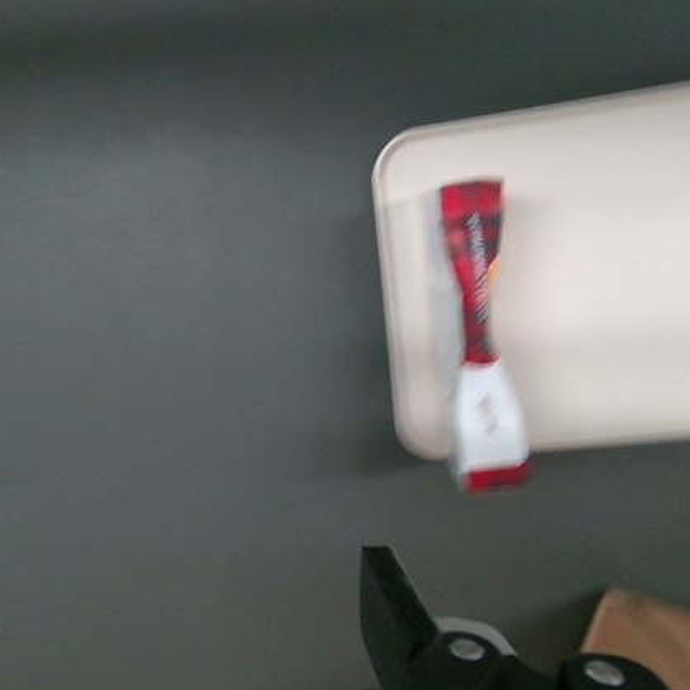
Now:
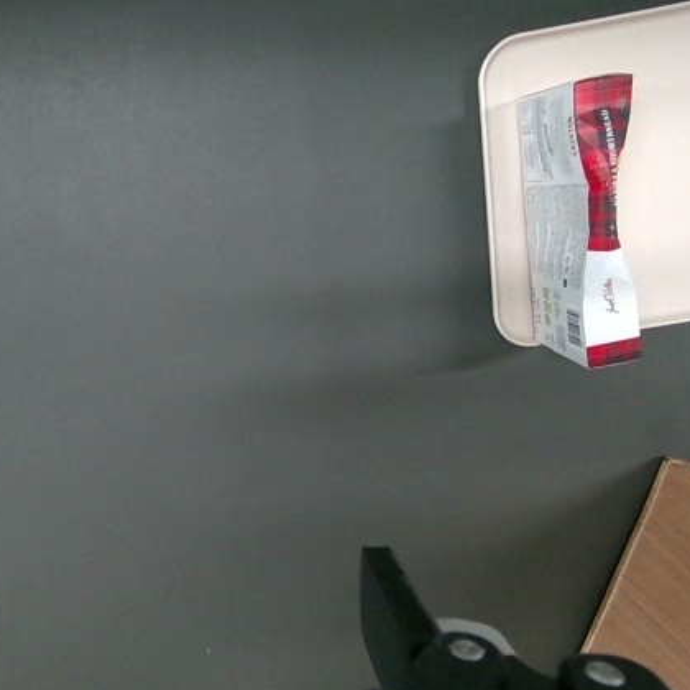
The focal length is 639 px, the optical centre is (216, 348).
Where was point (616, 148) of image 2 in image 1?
[488, 256]
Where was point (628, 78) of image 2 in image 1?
[498, 183]
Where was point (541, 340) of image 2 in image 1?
[448, 451]
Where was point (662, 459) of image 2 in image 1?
[600, 592]
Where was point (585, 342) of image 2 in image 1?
[464, 464]
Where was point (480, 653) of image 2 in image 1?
on the gripper
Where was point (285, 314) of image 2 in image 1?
[179, 405]
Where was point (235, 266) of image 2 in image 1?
[130, 353]
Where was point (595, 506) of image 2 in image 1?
[523, 639]
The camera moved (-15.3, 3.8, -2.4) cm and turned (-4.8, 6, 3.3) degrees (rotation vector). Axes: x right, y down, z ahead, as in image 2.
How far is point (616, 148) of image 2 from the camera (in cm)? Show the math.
Match in image 1: (488, 256)
Lens distortion: small
Without the rotation = (488, 256) rotated by (4.8, -6, -3.3) degrees = (409, 192)
Parallax in x = 409 − 616 = -207 px
Pixels from centre = 409 − 216 = 193 px
Depth = (focal length × move right − pixels from centre × move ahead) / parallax = (639 × (-15.3) − 193 × (-2.4)) / (-207) = (-9776.7 − (-463.2)) / (-207) = -9313.5 / (-207) = 45.0 cm
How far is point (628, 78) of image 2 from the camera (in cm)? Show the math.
Match in image 1: (498, 183)
Lens distortion: small
Without the rotation = (498, 183) rotated by (4.8, -6, -3.3) degrees = (416, 118)
Parallax in x = 416 − 628 = -212 px
Pixels from centre = 416 − 216 = 200 px
Depth = (focal length × move right − pixels from centre × move ahead) / parallax = (639 × (-15.3) − 200 × (-2.4)) / (-212) = (-9776.7 − (-480)) / (-212) = -9296.7 / (-212) = 43.9 cm
